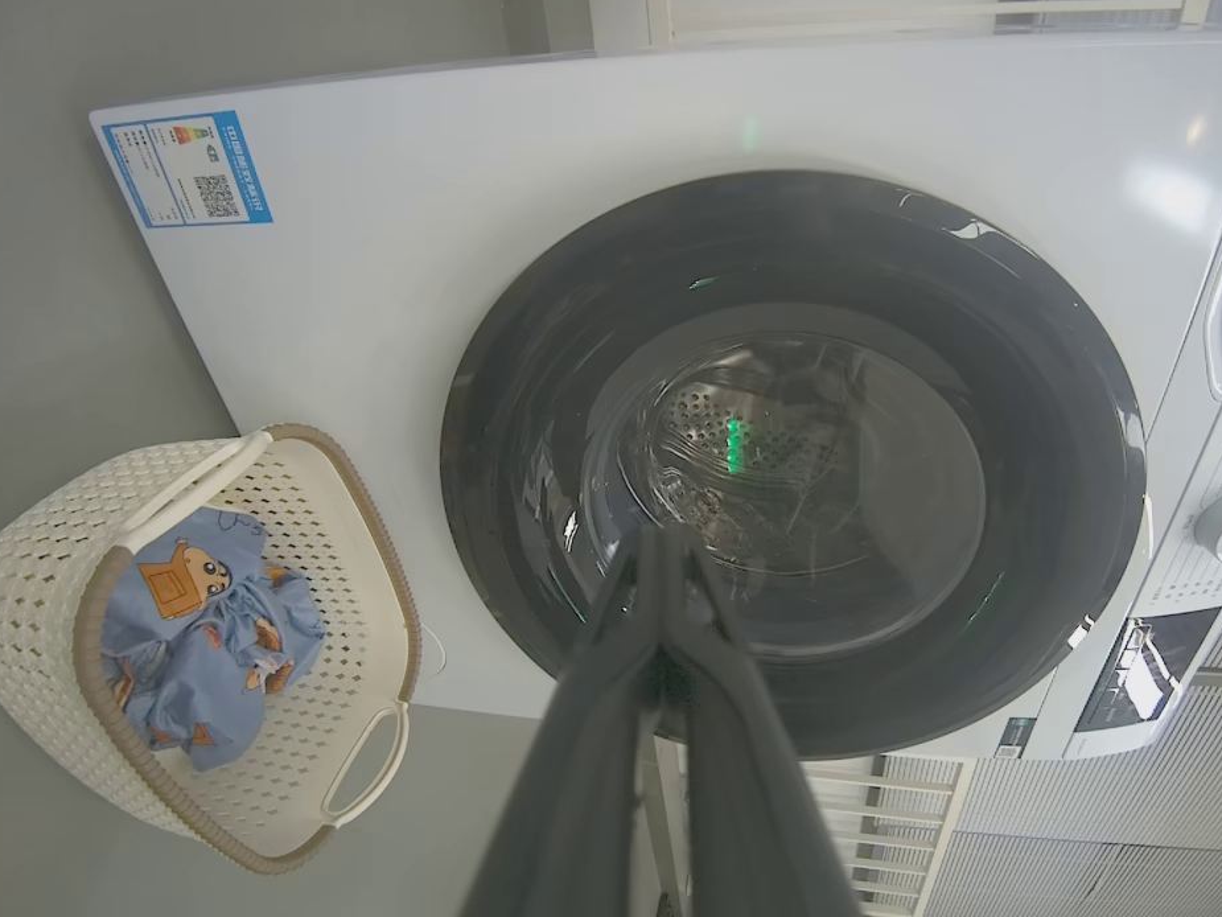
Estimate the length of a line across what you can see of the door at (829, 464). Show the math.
Physical span ~ 43.6 cm
Endpoints: (468, 347), (1126, 561)
Span in the image = sqrt((1126 - 468)**2 + (561 - 347)**2) = 692 px
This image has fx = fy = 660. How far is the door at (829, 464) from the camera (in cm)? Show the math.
Depth = focal length * physical span / span in the image = 660 * 43.6 / 692 = 41.6 cm
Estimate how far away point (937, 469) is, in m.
0.456
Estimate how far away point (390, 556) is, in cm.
52.9
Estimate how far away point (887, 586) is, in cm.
51.3
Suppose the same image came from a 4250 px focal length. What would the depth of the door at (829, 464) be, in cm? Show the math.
Depth = focal length * physical span / span in the image = 4250 * 43.6 / 692 = 267.8 cm
